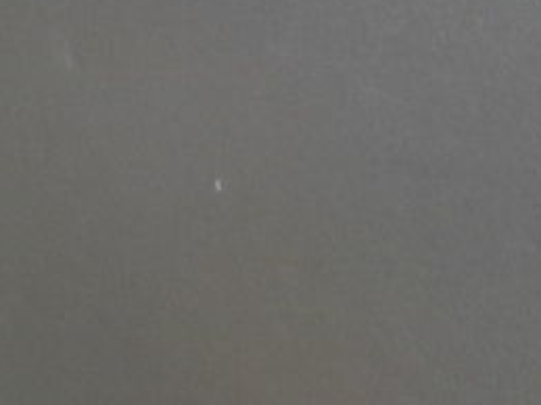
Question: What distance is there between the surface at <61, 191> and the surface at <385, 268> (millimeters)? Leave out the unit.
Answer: 62

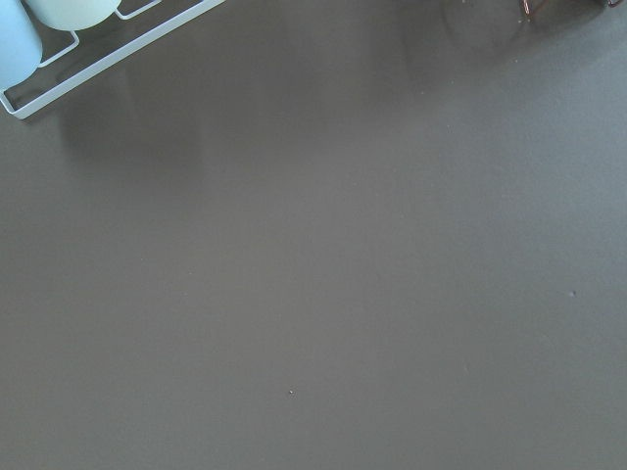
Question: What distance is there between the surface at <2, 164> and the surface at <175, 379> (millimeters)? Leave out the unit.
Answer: 246

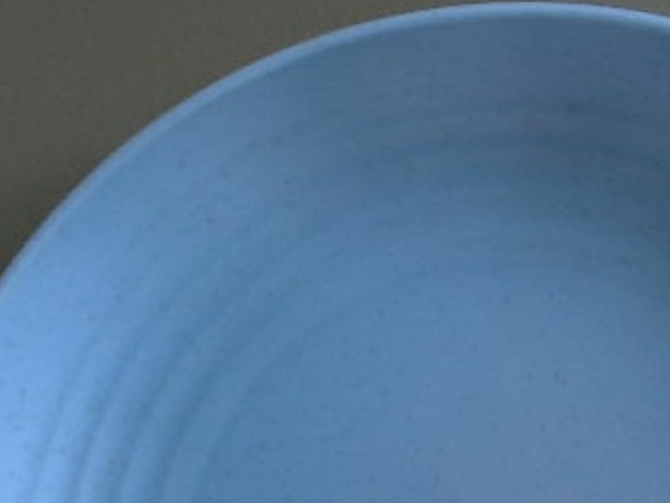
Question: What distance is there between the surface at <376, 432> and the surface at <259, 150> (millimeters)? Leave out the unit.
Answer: 61

